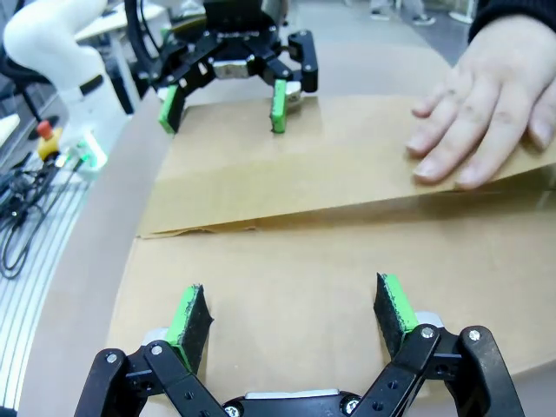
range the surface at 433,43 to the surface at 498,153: 116.8 inches
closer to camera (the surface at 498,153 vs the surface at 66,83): the surface at 498,153
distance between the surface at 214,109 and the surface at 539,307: 11.6 inches
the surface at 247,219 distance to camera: 7.8 inches
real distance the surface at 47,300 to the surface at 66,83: 15.3 inches
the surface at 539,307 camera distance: 5.1 inches
